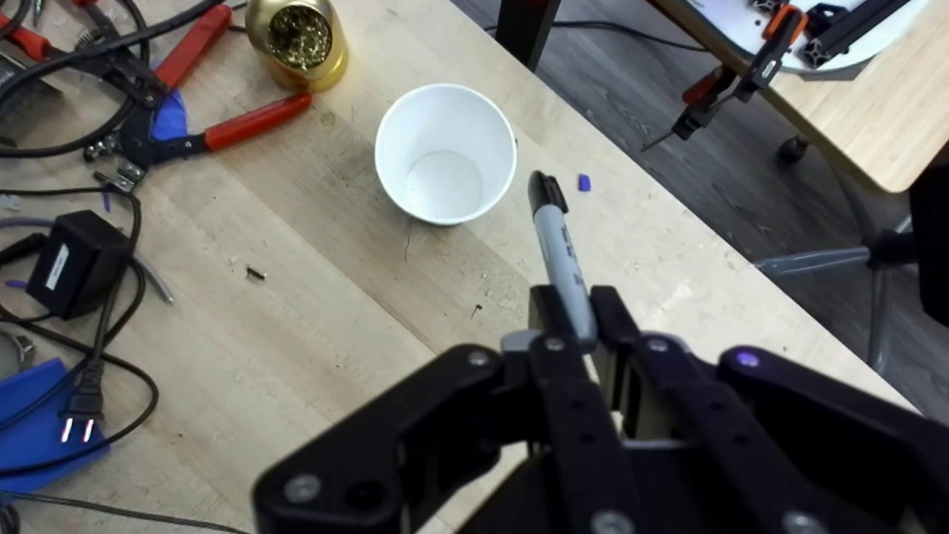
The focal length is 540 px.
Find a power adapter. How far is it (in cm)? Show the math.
Position in the image: (75, 262)
Opposite edges: (56, 316), (103, 218)
Size in pixels = sqrt((103 - 56)^2 + (316 - 218)^2) = 109 px
Real size: about 7.6 cm
Distance = focal length * real size / size in pixels = 540 * 7.6 / 109 = 37.7 cm
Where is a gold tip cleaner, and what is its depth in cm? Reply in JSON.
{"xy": [300, 44], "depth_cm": 39.5}
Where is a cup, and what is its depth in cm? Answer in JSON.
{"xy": [445, 167], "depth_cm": 44.5}
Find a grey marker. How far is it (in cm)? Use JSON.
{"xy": [560, 248], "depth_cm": 17.7}
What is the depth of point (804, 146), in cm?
140.9
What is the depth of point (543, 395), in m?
0.10
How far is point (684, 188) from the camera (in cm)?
144.2
